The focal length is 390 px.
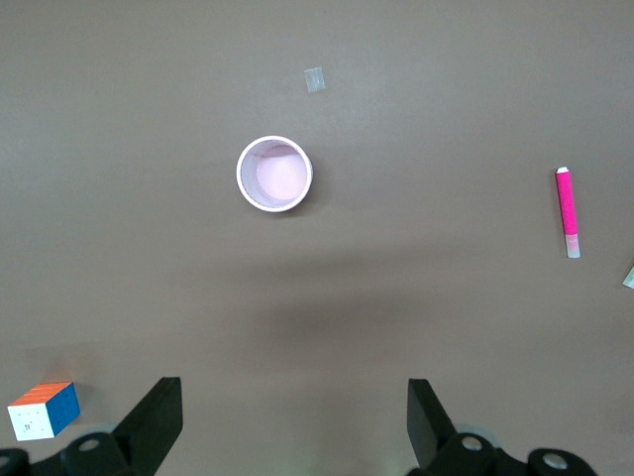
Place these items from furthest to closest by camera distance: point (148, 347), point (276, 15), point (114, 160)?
point (148, 347)
point (114, 160)
point (276, 15)

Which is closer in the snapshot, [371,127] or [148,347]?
[371,127]

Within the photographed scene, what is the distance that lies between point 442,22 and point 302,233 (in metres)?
0.342

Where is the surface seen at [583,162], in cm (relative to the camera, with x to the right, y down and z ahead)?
(36.9, -11.2, 53.3)

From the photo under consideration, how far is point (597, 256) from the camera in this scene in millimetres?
558

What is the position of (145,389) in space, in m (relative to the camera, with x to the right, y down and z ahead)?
(-0.289, 0.242, 0.629)

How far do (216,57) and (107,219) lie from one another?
0.288 meters

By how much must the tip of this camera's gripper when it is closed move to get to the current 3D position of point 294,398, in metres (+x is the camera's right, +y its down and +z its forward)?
(-0.031, 0.190, 0.457)

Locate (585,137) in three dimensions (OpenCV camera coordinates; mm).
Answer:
(368, -145, 526)

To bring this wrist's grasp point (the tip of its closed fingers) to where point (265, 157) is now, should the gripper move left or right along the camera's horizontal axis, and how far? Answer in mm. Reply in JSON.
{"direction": "left", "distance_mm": 66}

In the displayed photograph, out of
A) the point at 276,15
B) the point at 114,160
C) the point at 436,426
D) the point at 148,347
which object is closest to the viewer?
the point at 436,426

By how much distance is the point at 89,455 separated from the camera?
10.0 cm

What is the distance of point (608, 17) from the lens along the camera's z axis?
0.496m

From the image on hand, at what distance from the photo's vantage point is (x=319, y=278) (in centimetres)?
58.1

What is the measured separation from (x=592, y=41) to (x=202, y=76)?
0.525 meters

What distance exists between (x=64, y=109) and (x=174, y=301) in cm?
32.1

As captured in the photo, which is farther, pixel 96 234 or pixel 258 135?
pixel 96 234

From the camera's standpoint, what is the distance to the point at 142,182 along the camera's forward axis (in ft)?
1.849

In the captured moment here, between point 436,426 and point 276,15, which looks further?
point 276,15

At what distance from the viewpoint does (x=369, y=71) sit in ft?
1.710

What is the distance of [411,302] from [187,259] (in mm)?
346

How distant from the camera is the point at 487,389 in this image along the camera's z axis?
23.83 inches

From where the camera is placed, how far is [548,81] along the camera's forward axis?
51.4cm

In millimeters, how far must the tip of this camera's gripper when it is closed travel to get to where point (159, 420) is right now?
56

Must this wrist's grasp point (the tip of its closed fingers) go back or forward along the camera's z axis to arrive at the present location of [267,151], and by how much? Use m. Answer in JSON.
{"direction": "forward", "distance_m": 0.364}

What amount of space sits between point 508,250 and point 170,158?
0.511m

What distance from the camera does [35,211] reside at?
0.578m
